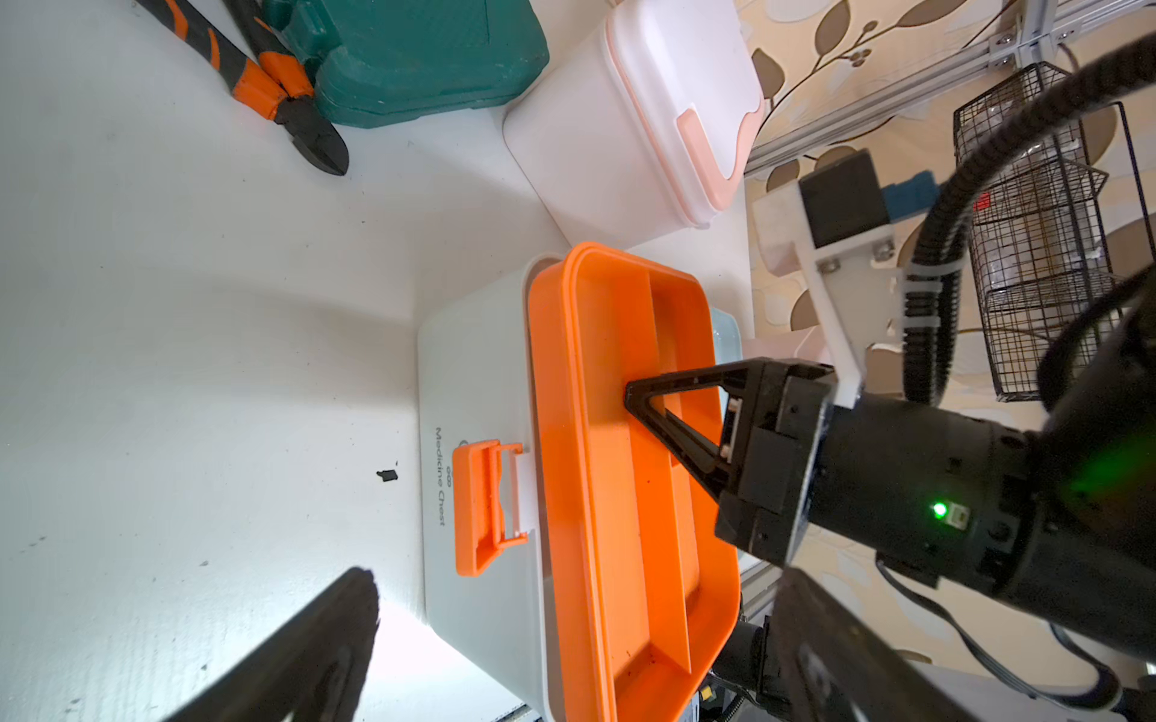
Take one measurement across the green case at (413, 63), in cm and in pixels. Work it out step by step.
True span ≈ 17.4 cm
Edges: (304, 63), (546, 63)
Span in pixels = 546 - 304 = 242 px
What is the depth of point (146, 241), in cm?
19.1
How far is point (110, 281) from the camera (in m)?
0.182
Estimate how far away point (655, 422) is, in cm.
23.1
